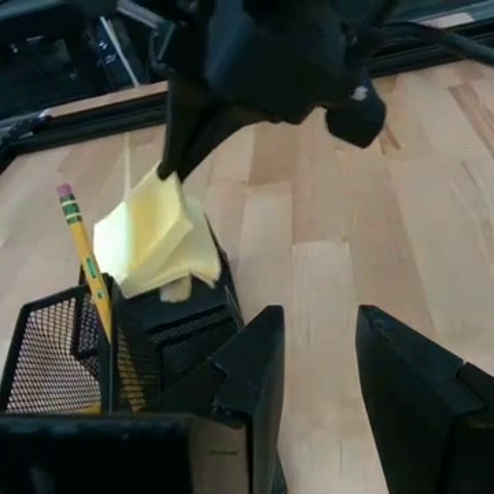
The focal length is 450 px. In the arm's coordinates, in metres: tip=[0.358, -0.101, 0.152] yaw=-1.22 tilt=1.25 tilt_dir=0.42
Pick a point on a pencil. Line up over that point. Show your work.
Pencil: pixel (107, 317)
Spot straight below the gripper: below the picture
Error right in the picture ≈ -0.113 m
Error up in the picture ≈ 0.083 m
Picture right, in the arm's axes = (cos(yaw), sin(yaw)) = (cos(-1.22), sin(-1.22)) = (0.344, -0.939)
Picture up, in the arm's axes = (-sin(yaw), cos(yaw)) = (0.939, 0.344)
Move = error right * picture right + error up * picture up = -0.113 * (0.344, -0.939) + 0.083 * (0.939, 0.344) = (0.039, 0.135) m
Target = tip + move = (0.358, -0.101) + (0.039, 0.135) = (0.397, 0.034) m
Length of the move = sqrt(0.039^2 + 0.135^2) = 0.141 m
Lined up before moving (within 0.02 m)? 0.141 >= 0.02, so no
